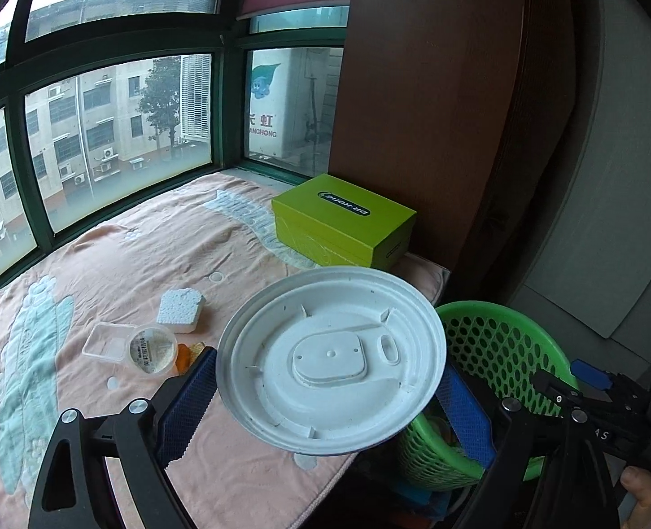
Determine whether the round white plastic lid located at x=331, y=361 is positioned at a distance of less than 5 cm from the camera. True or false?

false

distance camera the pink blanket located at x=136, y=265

41.9 cm

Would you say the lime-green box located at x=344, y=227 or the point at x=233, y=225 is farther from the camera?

the point at x=233, y=225

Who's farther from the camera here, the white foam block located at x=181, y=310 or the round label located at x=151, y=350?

the white foam block

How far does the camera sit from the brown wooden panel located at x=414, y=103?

37.8 cm

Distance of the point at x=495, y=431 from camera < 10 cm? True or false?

true

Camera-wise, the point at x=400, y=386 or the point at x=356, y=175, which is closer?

the point at x=400, y=386

